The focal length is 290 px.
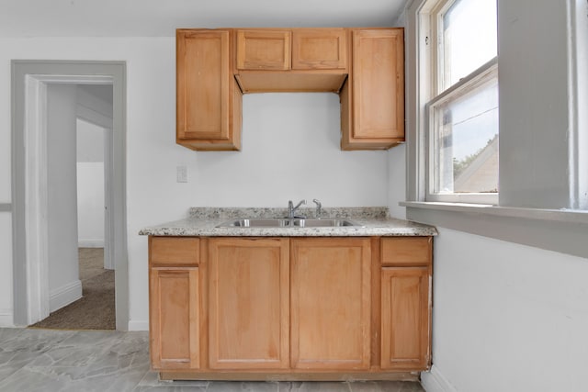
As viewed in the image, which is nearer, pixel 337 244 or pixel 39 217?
pixel 337 244

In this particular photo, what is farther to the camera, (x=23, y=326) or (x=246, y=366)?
(x=23, y=326)

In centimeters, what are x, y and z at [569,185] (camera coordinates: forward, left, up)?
(81, -76, 3)

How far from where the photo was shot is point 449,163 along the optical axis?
5.25 feet

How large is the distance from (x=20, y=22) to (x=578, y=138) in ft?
10.5

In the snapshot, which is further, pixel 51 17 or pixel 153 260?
pixel 51 17

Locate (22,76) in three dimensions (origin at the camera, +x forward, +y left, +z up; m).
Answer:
(2.29, 2.12, 0.93)

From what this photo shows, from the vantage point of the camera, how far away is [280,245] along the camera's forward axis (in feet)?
5.16

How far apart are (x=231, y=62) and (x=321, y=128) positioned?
80 cm

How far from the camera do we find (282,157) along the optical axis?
89.9 inches

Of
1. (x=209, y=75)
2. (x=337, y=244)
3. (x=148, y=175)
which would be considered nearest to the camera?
(x=337, y=244)

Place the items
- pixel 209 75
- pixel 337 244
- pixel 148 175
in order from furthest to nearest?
pixel 148 175, pixel 209 75, pixel 337 244

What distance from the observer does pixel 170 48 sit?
2.27 m

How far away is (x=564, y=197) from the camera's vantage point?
81cm

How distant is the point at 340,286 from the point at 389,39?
5.13 feet

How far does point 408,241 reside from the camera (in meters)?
1.59

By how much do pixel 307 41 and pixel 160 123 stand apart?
4.14ft

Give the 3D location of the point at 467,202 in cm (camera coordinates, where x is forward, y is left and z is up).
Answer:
(139, -82, -3)

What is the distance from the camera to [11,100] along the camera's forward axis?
2297mm

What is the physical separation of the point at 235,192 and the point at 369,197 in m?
1.05

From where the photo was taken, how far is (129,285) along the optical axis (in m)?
2.26

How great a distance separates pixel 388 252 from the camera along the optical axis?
5.18ft

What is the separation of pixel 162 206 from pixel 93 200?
479 cm
